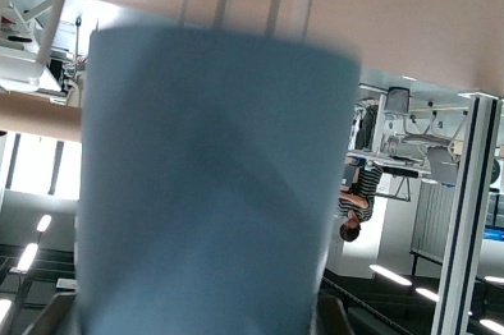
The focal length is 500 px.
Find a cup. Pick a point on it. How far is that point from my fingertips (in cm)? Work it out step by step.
Where the fingertips would meet: at (198, 313), depth: about 16.4 cm
Cup: at (212, 224), depth: about 10.9 cm
Ahead = object depth - fingertip depth = 10.9 - 16.4 = -5.5 cm
Right of the fingertips: about 0.7 cm
Down from the fingertips: about -4.1 cm
Distance = sqrt(ahead^2 + right^2 + down^2) = sqrt((-5.5)^2 + 0.7^2 + (-4.1)^2) = 6.9 cm
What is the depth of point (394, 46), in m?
0.63
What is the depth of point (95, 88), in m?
0.12
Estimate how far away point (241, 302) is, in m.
0.11
